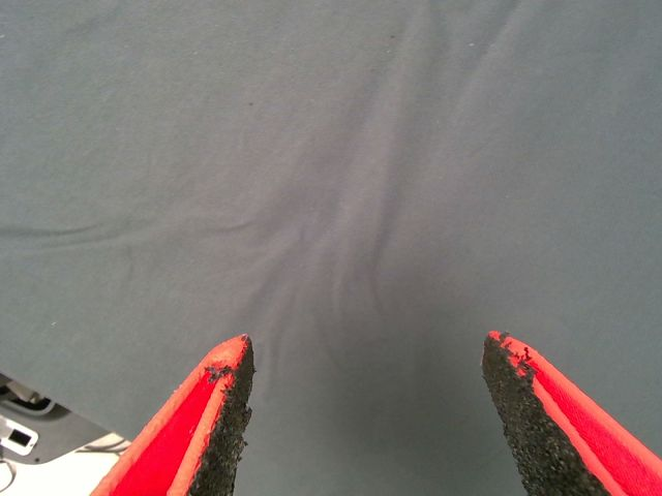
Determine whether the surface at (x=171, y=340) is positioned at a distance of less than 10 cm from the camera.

Nope

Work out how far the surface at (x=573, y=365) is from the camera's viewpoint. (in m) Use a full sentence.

The camera sees the surface at (x=573, y=365) at a depth of 0.218 m.

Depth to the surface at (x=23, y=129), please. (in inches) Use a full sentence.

The surface at (x=23, y=129) lies at roughly 7.3 in from the camera.

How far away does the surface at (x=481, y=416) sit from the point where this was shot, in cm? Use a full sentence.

The depth of the surface at (x=481, y=416) is 22.1 cm.

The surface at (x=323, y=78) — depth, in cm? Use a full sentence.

The camera is separated from the surface at (x=323, y=78) by 18.7 cm.

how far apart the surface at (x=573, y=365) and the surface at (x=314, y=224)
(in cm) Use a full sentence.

The direct distance between the surface at (x=573, y=365) and the surface at (x=314, y=224) works out to 16.2 cm.

